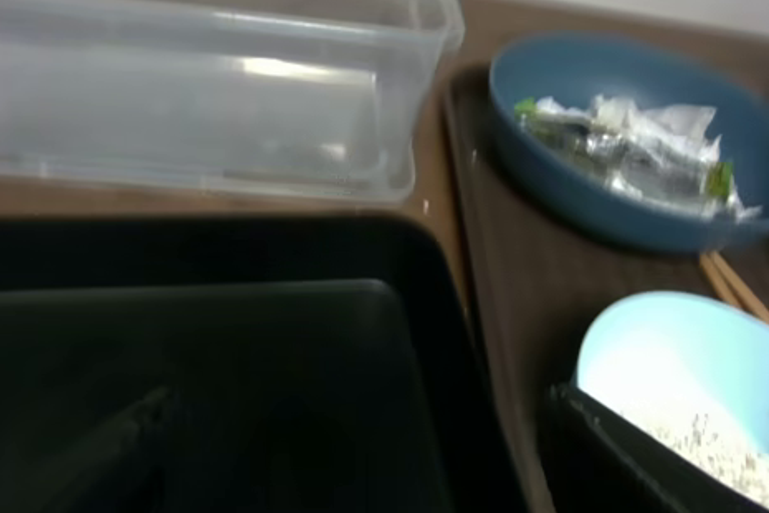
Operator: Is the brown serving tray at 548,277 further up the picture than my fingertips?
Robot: Yes
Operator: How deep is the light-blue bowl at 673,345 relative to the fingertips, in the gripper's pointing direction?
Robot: 5 inches
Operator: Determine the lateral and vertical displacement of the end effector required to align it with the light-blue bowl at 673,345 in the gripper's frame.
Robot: Right: 6 inches / down: 3 inches
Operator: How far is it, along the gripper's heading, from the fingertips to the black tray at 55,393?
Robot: 3 inches
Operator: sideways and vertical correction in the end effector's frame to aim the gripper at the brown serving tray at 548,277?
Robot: Right: 4 inches / down: 3 inches
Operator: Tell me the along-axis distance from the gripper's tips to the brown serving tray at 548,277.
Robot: 7 inches
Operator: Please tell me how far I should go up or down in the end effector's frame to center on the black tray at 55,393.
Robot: Down: 3 inches
